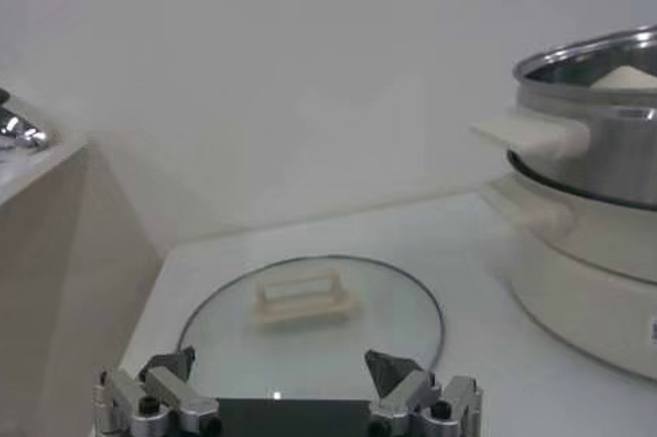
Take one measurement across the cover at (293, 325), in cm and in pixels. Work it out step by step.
True size ≈ 28.4 cm
Endpoints: (185, 325), (445, 327)
Apparent size = √((445 - 185)² + (327 - 325)²) = 260 px
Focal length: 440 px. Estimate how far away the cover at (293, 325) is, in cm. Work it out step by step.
Depth = focal length · true size / apparent size = 440 · 28.4 / 260 = 48.1 cm
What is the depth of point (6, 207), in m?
0.710
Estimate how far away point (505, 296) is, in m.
0.456
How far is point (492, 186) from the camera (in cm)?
39.0
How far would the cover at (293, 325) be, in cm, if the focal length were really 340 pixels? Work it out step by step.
Depth = focal length · true size / apparent size = 340 · 28.4 / 260 = 37.1 cm
